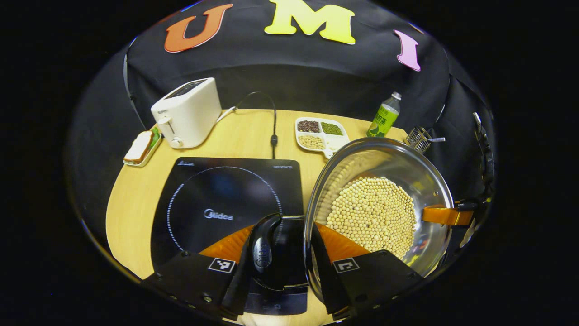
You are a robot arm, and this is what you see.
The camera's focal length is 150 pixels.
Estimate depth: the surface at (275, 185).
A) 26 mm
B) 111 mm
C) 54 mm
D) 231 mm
D
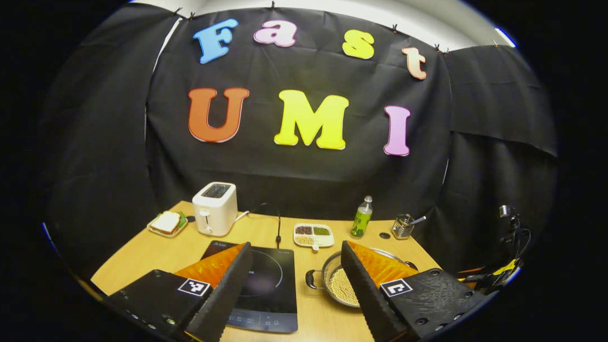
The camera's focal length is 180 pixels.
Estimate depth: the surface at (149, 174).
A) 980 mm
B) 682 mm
B
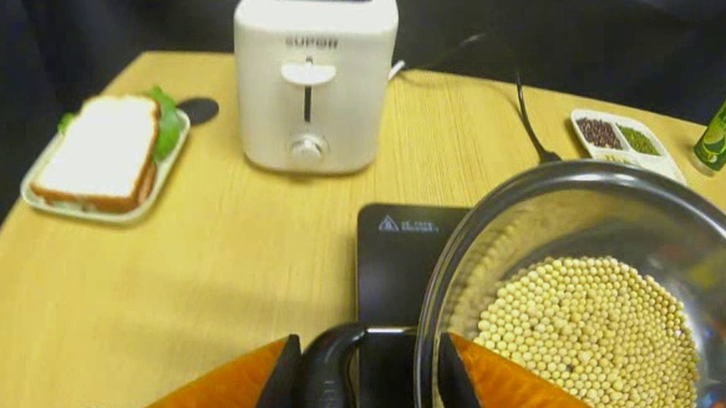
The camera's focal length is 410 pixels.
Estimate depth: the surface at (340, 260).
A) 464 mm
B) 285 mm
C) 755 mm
B
